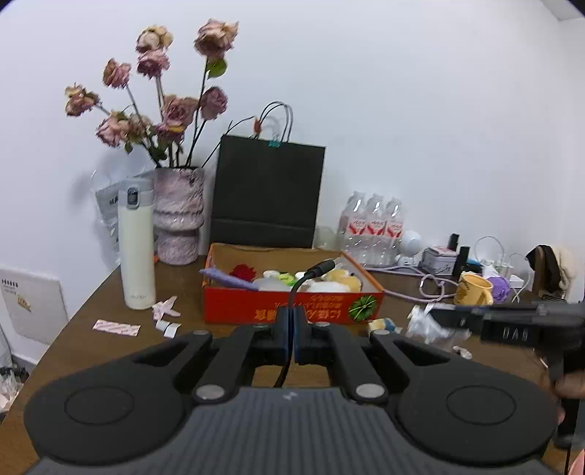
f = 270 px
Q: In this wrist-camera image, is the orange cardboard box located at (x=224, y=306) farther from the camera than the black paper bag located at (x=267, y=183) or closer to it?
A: Closer
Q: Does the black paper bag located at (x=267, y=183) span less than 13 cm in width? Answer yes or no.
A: No
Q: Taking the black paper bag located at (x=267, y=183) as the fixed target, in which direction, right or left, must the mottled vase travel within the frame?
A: Right
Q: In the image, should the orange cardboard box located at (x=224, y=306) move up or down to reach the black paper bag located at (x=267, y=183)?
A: Up
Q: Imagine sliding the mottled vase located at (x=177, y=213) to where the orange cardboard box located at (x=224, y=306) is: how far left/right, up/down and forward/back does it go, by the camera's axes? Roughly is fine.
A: Right 15 cm / down 17 cm / back 16 cm
